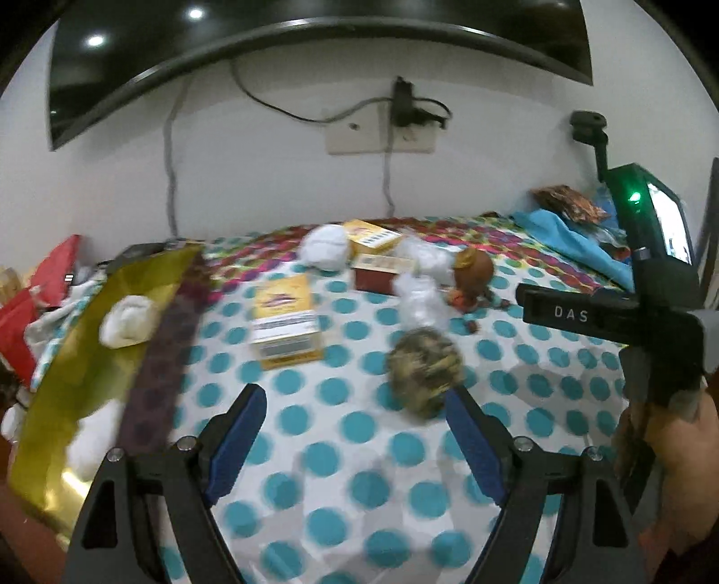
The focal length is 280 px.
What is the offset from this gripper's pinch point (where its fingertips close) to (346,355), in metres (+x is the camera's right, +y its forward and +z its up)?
(-0.006, 0.089, -0.001)

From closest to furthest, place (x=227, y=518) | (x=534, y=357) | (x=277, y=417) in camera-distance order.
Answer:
(x=227, y=518) → (x=277, y=417) → (x=534, y=357)

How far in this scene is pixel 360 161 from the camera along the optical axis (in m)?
0.393

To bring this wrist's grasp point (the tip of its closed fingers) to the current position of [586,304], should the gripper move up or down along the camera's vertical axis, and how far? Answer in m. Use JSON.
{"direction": "up", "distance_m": 0.038}

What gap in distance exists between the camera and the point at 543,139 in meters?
0.356

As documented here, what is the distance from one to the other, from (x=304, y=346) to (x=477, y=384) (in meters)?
0.133

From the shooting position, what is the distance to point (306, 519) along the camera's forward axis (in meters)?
0.120

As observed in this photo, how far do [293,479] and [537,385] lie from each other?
187 mm

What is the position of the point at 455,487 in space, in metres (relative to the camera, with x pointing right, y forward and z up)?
(0.059, 0.129, -0.103)

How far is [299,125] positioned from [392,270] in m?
0.286

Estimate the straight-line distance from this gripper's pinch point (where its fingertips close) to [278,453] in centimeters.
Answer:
7.8

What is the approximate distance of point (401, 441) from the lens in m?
0.158

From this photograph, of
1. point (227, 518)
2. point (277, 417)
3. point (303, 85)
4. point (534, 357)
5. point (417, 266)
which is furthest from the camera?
point (303, 85)

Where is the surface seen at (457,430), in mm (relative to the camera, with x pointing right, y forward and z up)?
(40, 94, -46)

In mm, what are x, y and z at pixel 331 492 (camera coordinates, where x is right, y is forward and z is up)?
(-14, 134, -105)

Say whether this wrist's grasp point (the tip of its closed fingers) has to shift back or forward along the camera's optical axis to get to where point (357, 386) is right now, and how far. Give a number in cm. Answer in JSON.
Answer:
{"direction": "forward", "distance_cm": 6.4}

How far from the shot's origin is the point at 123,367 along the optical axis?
20.5 centimetres

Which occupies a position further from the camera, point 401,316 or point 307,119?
point 307,119

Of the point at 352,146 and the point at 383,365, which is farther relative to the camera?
the point at 352,146

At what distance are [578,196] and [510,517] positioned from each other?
0.572 m

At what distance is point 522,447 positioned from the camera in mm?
65

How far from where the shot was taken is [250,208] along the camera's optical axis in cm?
42.5

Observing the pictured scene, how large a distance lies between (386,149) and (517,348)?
1.132 ft

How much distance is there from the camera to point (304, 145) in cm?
37.1

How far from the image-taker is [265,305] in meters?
0.228

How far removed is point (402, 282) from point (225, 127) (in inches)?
14.88

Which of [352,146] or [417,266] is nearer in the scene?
[417,266]
